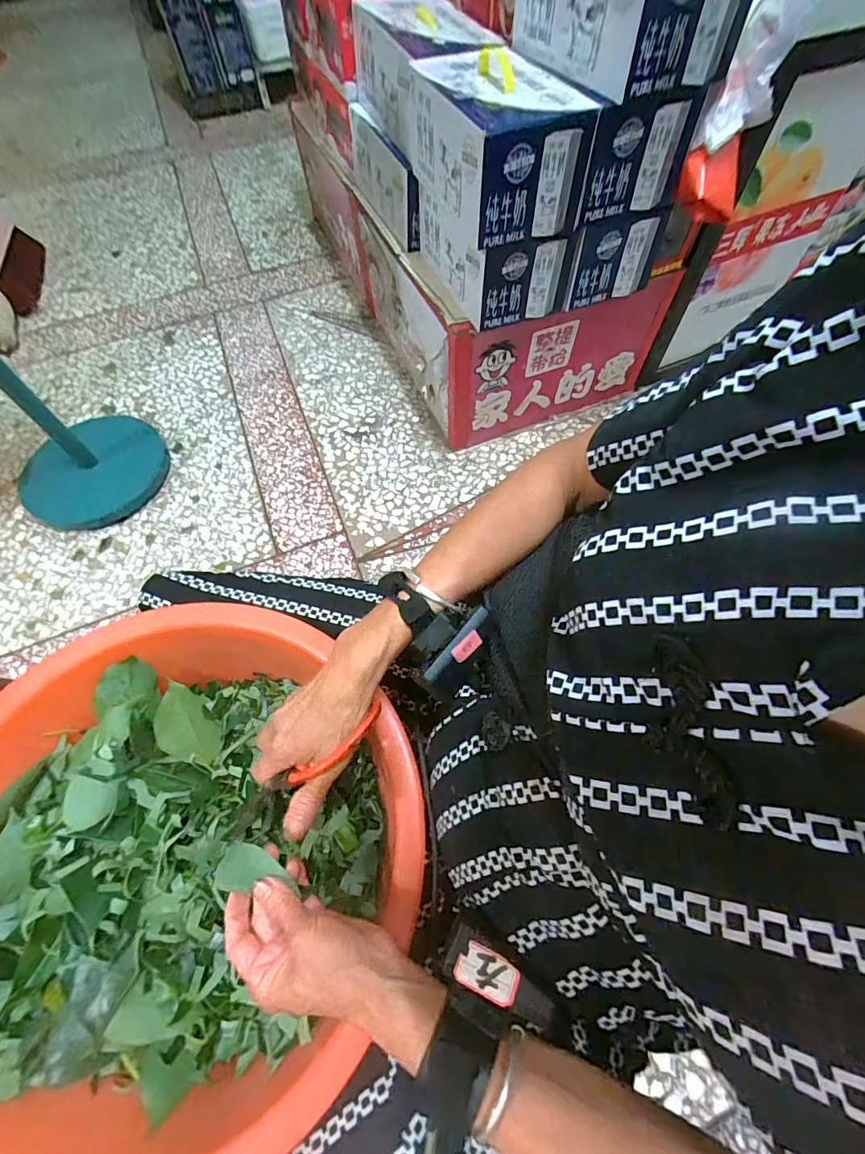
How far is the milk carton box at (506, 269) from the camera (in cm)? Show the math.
Endpoints: (420, 247), (568, 247)
Real span ≈ 27.6 cm
Apparent span = 568 - 420 = 148 px
Focal length ≈ 460 px
Distance = focal length × real span / apparent span = 460 × 27.6 / 148 = 85.8 cm
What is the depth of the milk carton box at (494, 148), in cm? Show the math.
Endpoints: (504, 46), (504, 245)
Real span ≈ 31.8 cm
Apparent span = 245 - 46 = 199 px
Distance = focal length × real span / apparent span = 460 × 31.8 / 199 = 73.5 cm
